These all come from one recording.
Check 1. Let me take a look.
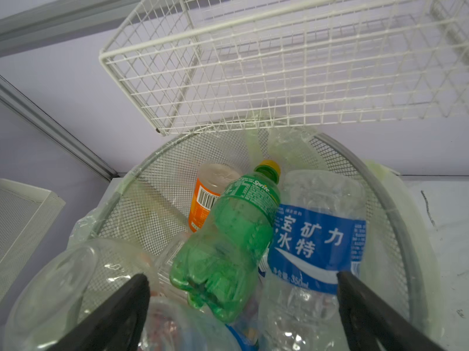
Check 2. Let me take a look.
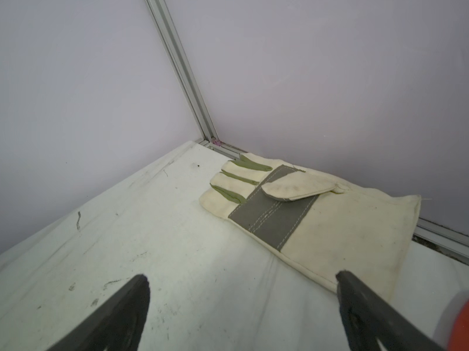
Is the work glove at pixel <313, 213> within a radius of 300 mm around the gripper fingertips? Yes
